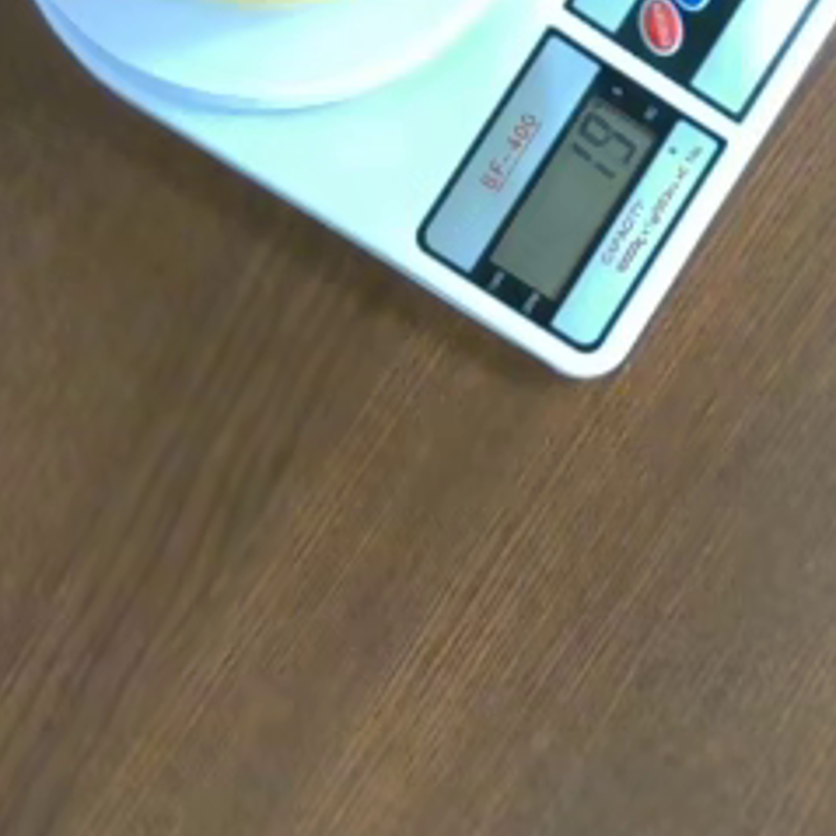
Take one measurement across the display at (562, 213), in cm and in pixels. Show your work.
Actual size ≈ 5.1 cm
Opposite edges: (520, 279), (626, 118)
Apparent size = √((626 − 520)² + (279 − 118)²) = 193 px
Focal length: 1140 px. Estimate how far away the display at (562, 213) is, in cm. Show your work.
Depth = focal length × actual size / apparent size = 1140 × 5.1 / 193 = 30.1 cm
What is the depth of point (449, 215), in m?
0.29
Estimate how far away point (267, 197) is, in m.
0.32
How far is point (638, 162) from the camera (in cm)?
29.6
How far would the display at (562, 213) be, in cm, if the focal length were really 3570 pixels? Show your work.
Depth = focal length × actual size / apparent size = 3570 × 5.1 / 193 = 94.3 cm
